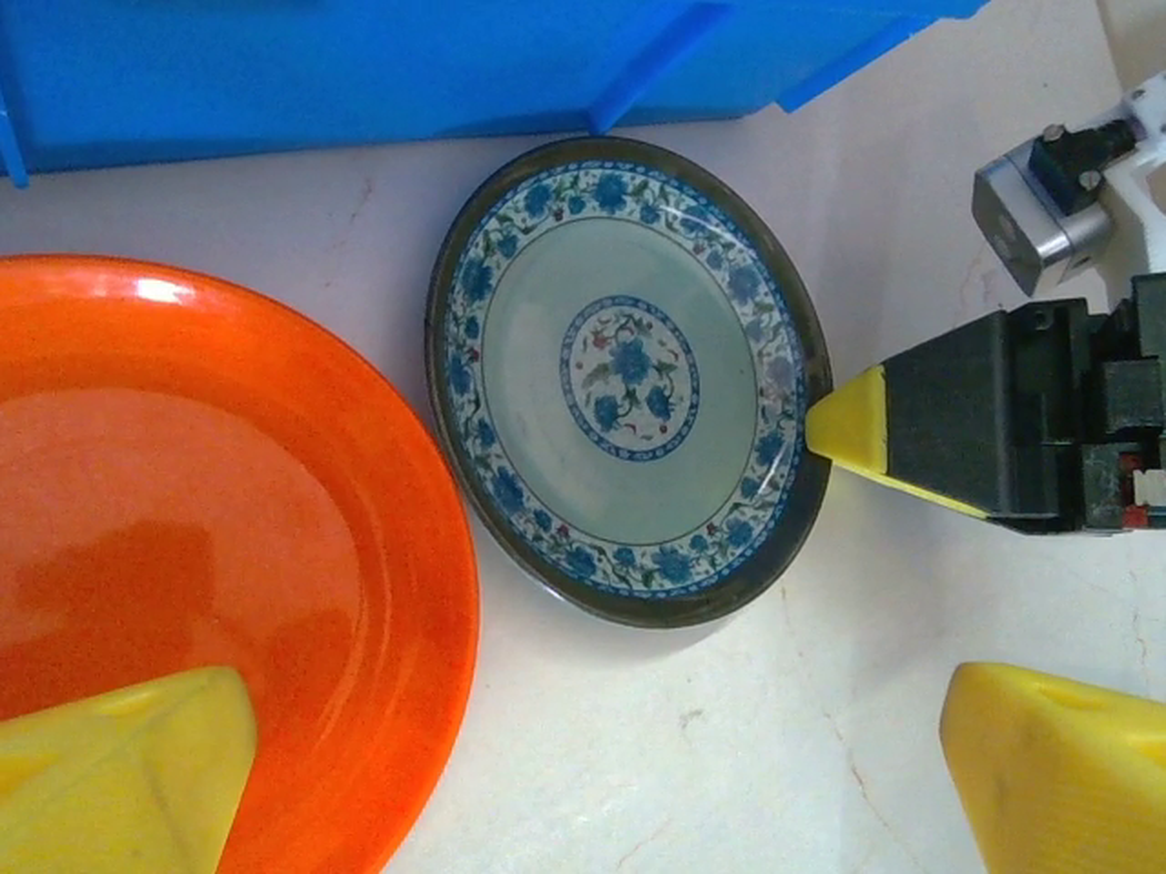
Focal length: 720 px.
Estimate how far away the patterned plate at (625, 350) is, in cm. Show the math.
True size ≈ 15.0 cm
Edges: (519, 158), (741, 603)
Apparent size = √((741 - 519)² + (603 - 158)²) = 497 px
Depth = focal length · true size / apparent size = 720 · 15.0 / 497 = 21.7 cm
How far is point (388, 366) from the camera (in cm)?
19.2
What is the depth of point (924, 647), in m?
0.289
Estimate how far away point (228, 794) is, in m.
0.090
